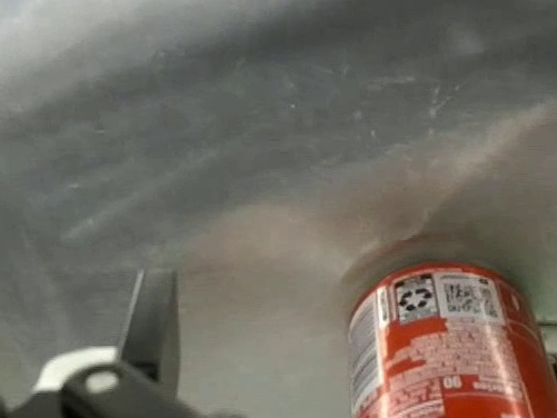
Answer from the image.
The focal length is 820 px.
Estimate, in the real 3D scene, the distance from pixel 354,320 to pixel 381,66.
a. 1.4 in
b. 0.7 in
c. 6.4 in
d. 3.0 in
d.
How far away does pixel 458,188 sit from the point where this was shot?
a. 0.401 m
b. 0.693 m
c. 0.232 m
c.
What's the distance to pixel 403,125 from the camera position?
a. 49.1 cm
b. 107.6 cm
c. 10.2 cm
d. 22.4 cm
d.
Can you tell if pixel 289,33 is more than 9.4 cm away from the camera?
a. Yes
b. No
a.
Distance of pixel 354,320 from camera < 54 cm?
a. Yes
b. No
a.
